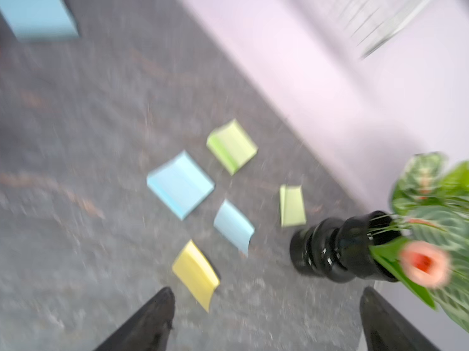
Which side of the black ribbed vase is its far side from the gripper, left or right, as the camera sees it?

right

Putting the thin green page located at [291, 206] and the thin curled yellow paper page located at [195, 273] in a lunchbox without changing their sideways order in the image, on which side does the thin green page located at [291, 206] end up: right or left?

right

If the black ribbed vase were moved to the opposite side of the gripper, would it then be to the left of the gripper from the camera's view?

yes

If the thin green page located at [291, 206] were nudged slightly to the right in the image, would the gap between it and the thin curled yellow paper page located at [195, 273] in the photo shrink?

no

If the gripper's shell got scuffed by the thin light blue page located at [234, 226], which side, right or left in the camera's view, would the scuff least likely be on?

right

